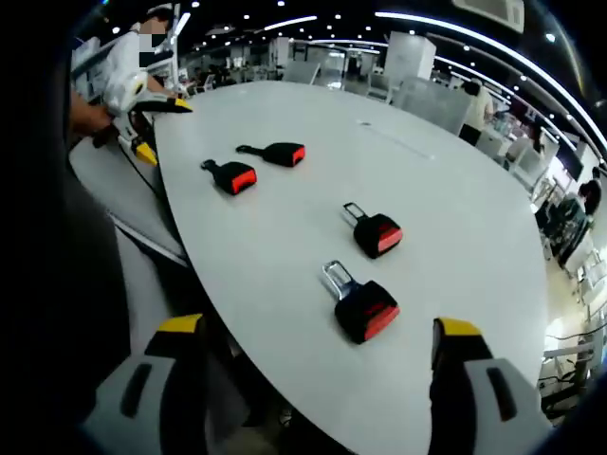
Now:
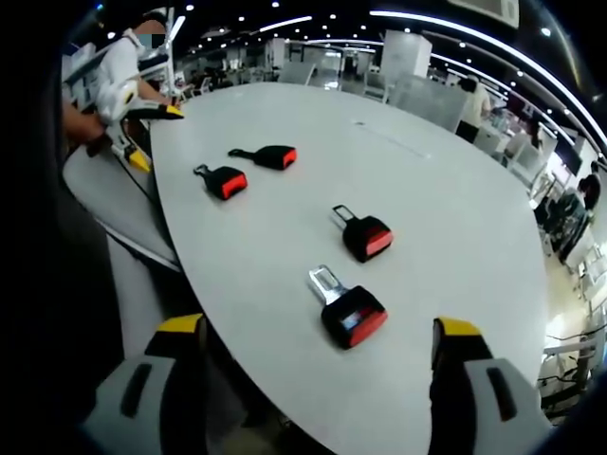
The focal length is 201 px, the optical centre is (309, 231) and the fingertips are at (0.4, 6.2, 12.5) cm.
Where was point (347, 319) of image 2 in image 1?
[362, 314]
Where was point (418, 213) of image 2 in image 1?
[424, 212]
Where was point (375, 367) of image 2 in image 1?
[386, 361]
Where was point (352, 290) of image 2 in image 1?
[365, 285]
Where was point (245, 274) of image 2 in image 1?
[256, 269]
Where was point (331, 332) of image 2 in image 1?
[344, 327]
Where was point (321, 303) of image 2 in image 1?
[334, 299]
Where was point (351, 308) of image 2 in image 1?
[365, 302]
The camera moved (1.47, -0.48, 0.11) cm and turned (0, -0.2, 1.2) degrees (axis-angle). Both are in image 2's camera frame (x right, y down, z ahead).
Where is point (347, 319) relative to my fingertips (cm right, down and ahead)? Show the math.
Same point in image 1: (362, 314)
Lens distortion: too large to triangulate
Estimated depth ≈ 16.0 cm
Right of the camera ≈ 3.3 cm
Down from the camera ≈ 7.7 cm
From the fingertips = (right, down, depth) − fingertips = (3.3, 7.7, 16.0) − (0.4, 6.2, 12.5) = (2.9, 1.5, 3.5) cm
If I closed now, would that point be between the fingertips? no
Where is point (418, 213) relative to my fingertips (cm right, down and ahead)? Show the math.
Same point in image 1: (424, 212)
Lens distortion: too large to triangulate
Estimated depth ≈ 29.9 cm
Right of the camera ≈ 18.1 cm
Down from the camera ≈ -3.0 cm
From the fingertips = (right, down, depth) − fingertips = (18.1, -3.0, 29.9) − (0.4, 6.2, 12.5) = (17.7, -9.2, 17.4) cm
If I closed now, would that point be between the fingertips? no
